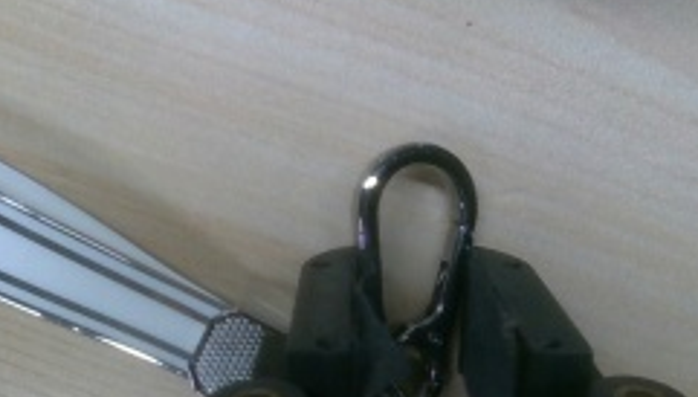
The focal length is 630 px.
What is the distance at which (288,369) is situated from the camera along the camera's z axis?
0.071 metres

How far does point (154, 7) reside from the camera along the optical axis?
12.1cm

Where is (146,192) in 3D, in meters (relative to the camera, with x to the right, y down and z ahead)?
(-0.039, -0.001, 0.121)

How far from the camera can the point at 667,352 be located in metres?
0.107

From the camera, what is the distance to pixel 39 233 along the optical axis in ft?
0.361

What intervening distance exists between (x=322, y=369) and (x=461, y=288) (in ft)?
0.120

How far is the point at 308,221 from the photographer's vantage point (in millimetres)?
116

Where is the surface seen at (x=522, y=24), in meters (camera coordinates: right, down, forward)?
(0.030, -0.030, 0.111)

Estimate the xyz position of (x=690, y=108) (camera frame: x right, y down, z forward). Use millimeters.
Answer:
(57, -15, 107)

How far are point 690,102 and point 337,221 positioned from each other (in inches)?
2.50

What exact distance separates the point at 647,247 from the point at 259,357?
0.068 metres

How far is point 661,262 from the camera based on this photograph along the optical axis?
10.7 centimetres

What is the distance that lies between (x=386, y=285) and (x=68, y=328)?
0.065 meters

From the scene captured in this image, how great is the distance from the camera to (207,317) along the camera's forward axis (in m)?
0.101

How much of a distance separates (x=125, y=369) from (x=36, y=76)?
60 mm

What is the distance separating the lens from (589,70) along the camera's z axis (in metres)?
0.109

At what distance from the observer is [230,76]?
11.9cm
